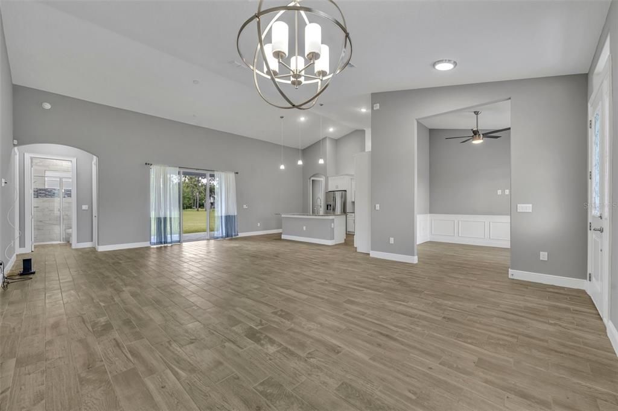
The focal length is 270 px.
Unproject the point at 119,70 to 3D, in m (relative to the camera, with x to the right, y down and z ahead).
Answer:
(-3.48, -2.49, 4.93)

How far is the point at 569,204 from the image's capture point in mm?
3697

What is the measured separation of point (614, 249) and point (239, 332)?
325 centimetres

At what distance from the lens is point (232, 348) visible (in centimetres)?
209

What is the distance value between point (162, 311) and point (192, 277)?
132 cm

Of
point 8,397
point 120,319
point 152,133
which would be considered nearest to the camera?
point 8,397

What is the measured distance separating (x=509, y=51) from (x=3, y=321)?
247 inches

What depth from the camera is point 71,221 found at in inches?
293

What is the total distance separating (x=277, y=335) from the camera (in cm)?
230

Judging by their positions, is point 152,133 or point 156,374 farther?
point 152,133

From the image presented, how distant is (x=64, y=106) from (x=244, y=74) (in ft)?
14.0

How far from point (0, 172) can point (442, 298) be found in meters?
6.08

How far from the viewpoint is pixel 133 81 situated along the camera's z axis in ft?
17.6

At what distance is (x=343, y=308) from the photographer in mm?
2889

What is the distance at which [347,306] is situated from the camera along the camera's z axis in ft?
9.70

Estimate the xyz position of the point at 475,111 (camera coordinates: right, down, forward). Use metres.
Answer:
(3.53, -2.00, 5.67)

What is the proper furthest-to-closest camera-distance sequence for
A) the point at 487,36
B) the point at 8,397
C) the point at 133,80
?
the point at 133,80 → the point at 487,36 → the point at 8,397

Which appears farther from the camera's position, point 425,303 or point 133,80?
point 133,80

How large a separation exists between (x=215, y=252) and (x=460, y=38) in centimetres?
587

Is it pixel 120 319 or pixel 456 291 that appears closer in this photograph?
pixel 120 319

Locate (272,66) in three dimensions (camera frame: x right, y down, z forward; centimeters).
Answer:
(-33, -127, 245)

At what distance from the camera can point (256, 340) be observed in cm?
222

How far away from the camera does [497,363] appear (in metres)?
1.90
